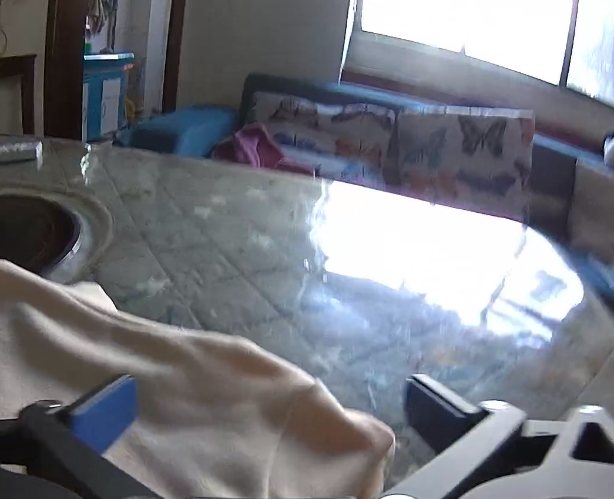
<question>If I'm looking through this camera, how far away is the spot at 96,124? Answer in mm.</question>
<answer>2904 mm</answer>
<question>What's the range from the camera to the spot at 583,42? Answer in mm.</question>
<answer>2155 mm</answer>
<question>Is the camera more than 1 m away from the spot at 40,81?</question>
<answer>yep</answer>
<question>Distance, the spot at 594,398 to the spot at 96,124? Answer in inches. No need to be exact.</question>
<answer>132 in</answer>
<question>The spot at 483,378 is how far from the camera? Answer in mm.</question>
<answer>253 mm</answer>
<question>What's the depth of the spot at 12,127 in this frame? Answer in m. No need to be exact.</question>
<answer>2.08 m</answer>
